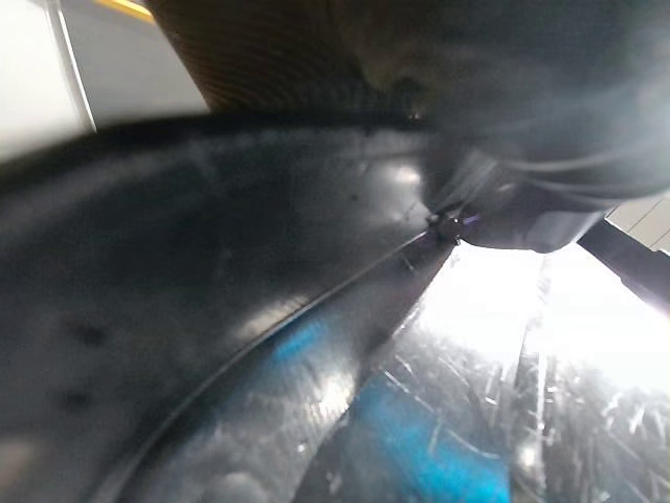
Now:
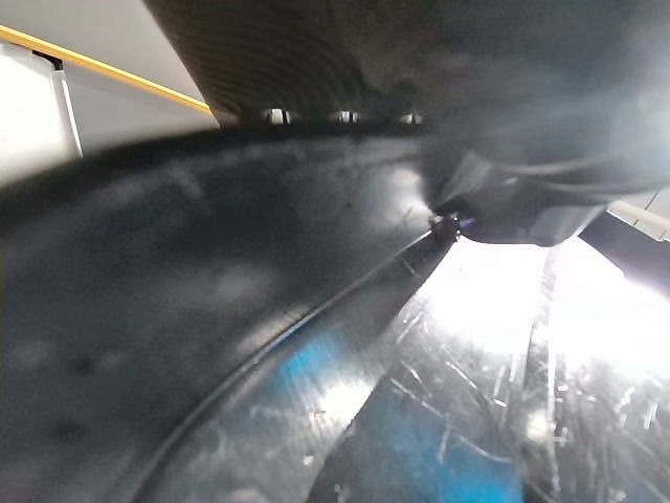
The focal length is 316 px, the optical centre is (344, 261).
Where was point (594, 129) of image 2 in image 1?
on the gripper
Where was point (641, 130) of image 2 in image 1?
on the gripper
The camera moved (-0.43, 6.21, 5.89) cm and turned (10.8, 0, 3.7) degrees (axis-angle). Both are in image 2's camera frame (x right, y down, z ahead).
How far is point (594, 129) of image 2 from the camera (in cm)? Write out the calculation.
Match in image 1: it moves with the camera, so can't triangulate
Estimated depth ≈ 5.0 cm
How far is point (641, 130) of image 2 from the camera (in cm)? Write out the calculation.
Match in image 1: it moves with the camera, so can't triangulate
Estimated depth ≈ 4.8 cm
